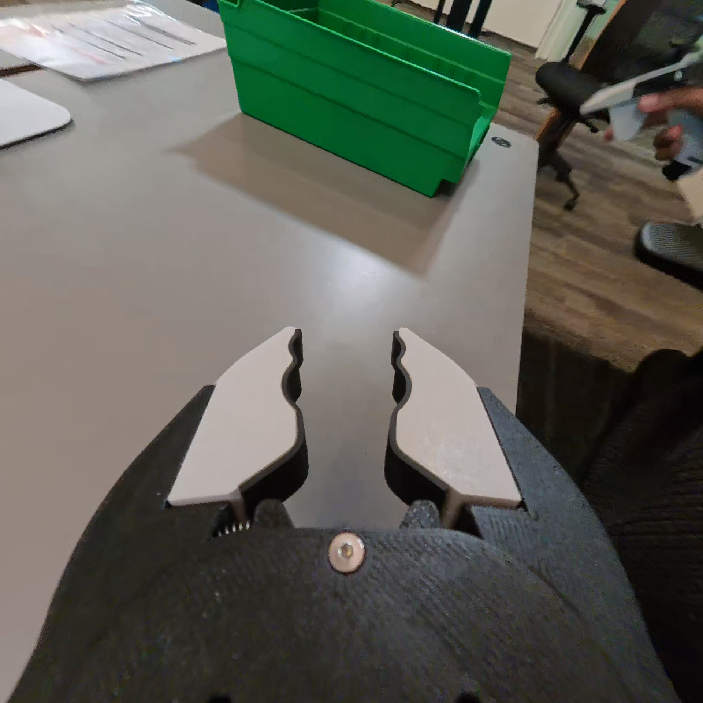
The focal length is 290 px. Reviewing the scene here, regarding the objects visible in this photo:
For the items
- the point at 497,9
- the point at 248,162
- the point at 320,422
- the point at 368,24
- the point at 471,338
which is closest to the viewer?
the point at 320,422

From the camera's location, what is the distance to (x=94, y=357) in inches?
6.79

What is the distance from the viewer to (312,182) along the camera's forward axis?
0.315m

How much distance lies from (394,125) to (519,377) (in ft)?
0.982

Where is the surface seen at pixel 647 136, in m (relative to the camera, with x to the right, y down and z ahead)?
(3.313, -2.404, 3.301)

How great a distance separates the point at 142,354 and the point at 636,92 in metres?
0.571

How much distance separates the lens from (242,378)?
0.313ft

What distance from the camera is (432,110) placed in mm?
278

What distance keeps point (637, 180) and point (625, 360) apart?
235.2cm

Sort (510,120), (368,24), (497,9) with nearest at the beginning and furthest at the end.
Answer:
1. (368,24)
2. (510,120)
3. (497,9)

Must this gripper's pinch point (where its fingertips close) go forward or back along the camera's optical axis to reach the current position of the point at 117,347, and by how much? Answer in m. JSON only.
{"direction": "forward", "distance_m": 0.034}

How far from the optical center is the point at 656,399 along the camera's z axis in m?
0.241

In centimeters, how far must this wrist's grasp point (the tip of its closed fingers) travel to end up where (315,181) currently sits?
24.9

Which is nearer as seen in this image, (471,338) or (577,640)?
(577,640)

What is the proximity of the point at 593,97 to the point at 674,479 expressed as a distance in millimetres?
459

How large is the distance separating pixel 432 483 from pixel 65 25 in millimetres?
717

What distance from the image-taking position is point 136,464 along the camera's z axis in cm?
6.9

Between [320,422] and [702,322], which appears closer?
[320,422]

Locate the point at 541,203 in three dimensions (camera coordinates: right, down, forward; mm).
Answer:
(1286, -1006, 1998)

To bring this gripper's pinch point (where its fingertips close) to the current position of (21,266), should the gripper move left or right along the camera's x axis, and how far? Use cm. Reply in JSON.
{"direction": "left", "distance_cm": 21.7}

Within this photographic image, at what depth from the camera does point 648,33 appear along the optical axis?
5.216 feet

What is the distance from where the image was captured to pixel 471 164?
1.375ft

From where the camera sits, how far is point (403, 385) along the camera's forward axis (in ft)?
0.318

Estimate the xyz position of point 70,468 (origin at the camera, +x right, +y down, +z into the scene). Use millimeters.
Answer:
(-135, 56, 142)

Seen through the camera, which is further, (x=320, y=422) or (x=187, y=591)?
(x=320, y=422)

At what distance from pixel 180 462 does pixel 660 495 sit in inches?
9.93

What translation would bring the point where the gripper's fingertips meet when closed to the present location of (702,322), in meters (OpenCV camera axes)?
(1.897, -0.148, 1.447)
